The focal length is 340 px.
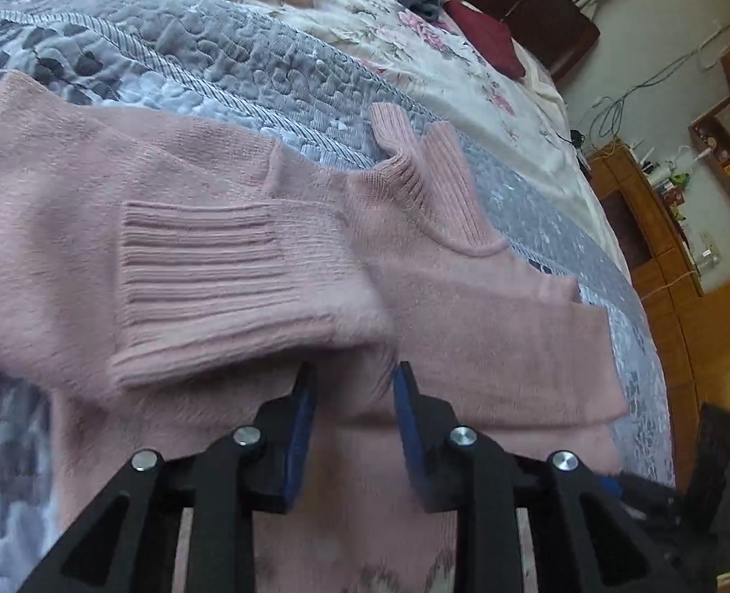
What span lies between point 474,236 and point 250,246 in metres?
0.227

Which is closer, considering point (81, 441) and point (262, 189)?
point (81, 441)

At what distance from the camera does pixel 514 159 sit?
0.482 m

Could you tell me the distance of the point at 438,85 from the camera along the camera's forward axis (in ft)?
1.563

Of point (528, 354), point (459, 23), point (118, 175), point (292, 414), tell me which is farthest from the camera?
point (459, 23)

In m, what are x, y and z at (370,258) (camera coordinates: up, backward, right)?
(0.025, -0.221, 0.004)

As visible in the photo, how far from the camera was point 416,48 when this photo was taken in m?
0.519

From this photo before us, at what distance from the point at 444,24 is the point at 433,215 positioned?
2.767 feet

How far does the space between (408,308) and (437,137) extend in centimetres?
21.5

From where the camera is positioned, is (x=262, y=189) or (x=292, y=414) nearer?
(x=292, y=414)

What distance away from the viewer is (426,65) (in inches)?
19.70

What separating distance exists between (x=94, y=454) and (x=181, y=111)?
205 millimetres

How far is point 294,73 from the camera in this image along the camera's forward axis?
0.850ft

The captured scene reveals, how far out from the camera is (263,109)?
22.8 centimetres

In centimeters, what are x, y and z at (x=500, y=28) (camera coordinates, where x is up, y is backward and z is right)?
(98.7, -89.7, 51.2)

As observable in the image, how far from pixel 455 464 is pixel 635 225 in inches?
88.54

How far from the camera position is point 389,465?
151 millimetres

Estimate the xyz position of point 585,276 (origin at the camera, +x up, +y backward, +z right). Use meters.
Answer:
(0.028, -0.442, 0.337)

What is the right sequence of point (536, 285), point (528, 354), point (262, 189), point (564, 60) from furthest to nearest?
1. point (564, 60)
2. point (536, 285)
3. point (528, 354)
4. point (262, 189)

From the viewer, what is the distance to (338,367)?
143 millimetres

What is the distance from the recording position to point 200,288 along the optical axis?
0.401 ft

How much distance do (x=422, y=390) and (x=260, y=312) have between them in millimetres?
107
